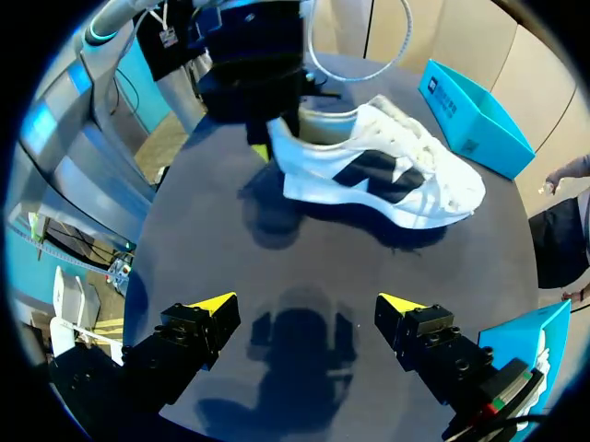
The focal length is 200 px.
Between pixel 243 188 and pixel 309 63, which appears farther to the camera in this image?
pixel 309 63

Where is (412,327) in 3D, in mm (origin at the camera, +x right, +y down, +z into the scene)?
(43, 42, 64)

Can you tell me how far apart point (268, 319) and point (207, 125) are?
44.1 centimetres

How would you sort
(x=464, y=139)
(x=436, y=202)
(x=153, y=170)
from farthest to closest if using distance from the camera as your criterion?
(x=153, y=170) > (x=464, y=139) > (x=436, y=202)

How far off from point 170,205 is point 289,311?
283 millimetres

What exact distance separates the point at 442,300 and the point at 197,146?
1.804 feet

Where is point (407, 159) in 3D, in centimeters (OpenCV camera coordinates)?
(10.8, -7.3, 18.4)

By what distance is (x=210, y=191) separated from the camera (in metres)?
0.304

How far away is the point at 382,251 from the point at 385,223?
4.7cm

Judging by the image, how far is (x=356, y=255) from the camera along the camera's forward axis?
0.860 ft

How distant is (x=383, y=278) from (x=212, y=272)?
0.799 ft

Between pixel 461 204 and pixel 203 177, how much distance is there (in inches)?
16.16

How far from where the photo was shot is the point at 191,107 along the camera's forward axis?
0.924 m

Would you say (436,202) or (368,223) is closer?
(436,202)

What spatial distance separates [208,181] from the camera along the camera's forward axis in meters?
0.312

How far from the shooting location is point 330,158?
0.646 ft

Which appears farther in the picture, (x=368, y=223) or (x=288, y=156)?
(x=368, y=223)

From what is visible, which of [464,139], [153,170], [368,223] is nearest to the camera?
[368,223]

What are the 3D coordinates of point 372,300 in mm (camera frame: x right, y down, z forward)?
(87, 100, 237)

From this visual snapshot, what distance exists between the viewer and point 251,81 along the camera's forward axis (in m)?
0.080

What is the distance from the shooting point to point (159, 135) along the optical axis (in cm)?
152.0

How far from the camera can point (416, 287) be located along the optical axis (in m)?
0.242

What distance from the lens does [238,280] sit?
247mm
